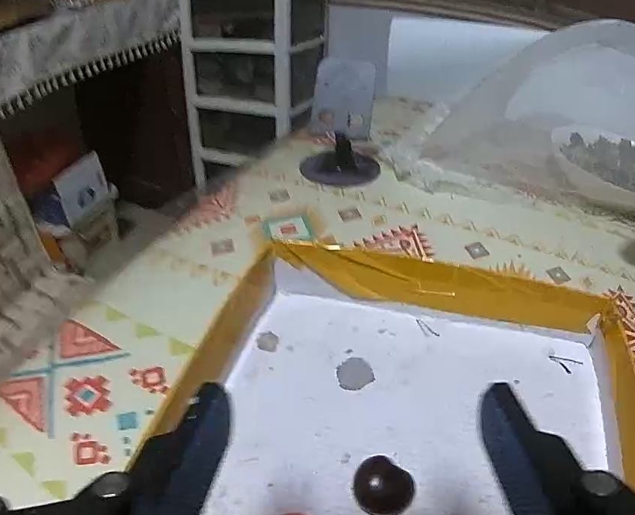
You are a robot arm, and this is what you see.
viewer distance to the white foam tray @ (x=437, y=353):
27.5 cm
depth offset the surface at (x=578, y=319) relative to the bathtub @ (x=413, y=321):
no bathtub in this image
